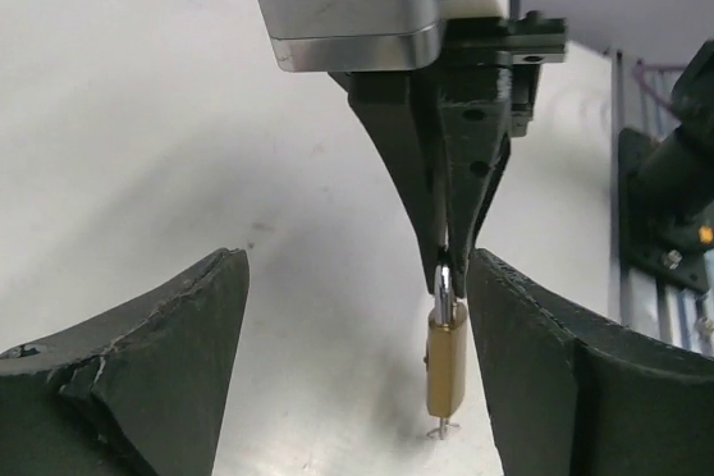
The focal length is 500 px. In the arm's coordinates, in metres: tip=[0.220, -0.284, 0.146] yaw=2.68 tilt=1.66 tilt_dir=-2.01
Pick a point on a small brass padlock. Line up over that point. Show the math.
Small brass padlock: at (447, 358)
Where the gripper would land: (287, 424)
Error right in the picture ≈ 0.058 m
Error up in the picture ≈ 0.012 m
Picture right, in the arm's axes = (cos(yaw), sin(yaw)) = (cos(2.68), sin(2.68)) = (-0.895, 0.445)
Picture up, in the arm's axes = (-sin(yaw), cos(yaw)) = (-0.445, -0.895)
Move = error right × picture right + error up × picture up = 0.058 × (-0.895, 0.445) + 0.012 × (-0.445, -0.895) = (-0.057, 0.015) m
New position = tip + move = (0.220, -0.284) + (-0.057, 0.015) = (0.163, -0.269) m
Length of the move = √((-0.057)² + 0.015²) = 0.059 m
Lined up before moving (within 0.02 m)? 0.059 ≥ 0.02, so no
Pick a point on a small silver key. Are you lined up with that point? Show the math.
Small silver key: at (442, 430)
Where the gripper would land: (287, 424)
Error right in the picture ≈ 0.077 m
Error up in the picture ≈ 0.004 m
Picture right, in the arm's axes = (cos(yaw), sin(yaw)) = (cos(2.68), sin(2.68)) = (-0.895, 0.445)
Picture up, in the arm's axes = (-sin(yaw), cos(yaw)) = (-0.445, -0.895)
Move = error right × picture right + error up × picture up = 0.077 × (-0.895, 0.445) + 0.004 × (-0.445, -0.895) = (-0.071, 0.031) m
New position = tip + move = (0.220, -0.284) + (-0.071, 0.031) = (0.149, -0.253) m
Length of the move = √((-0.071)² + 0.031²) = 0.077 m
Lined up (within 0.02 m)? 0.077 ≥ 0.02, so no
